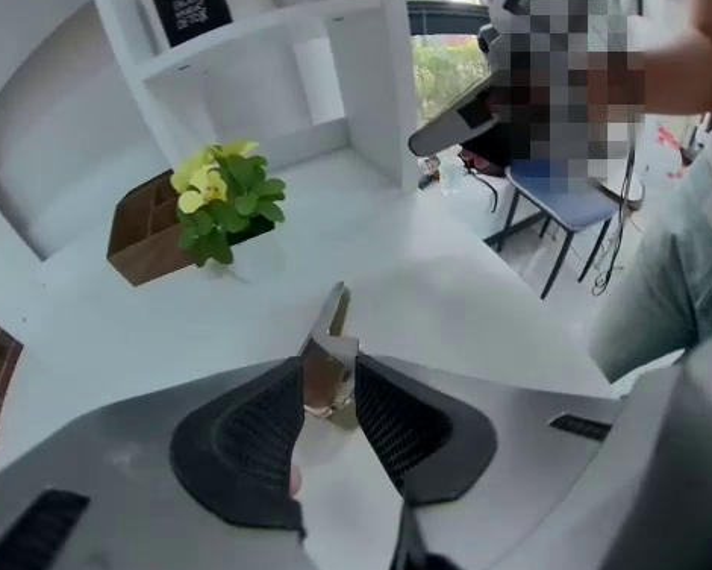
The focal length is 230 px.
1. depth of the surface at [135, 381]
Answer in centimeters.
I'd say 18.2cm.
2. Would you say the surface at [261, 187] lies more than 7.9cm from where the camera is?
Yes
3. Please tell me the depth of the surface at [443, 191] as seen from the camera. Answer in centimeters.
Approximately 92.9cm.
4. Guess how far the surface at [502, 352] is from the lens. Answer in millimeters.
Depth: 171mm.
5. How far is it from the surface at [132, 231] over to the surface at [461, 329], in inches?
approx 19.5in
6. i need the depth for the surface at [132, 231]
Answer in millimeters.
The camera is 278mm from the surface at [132, 231].
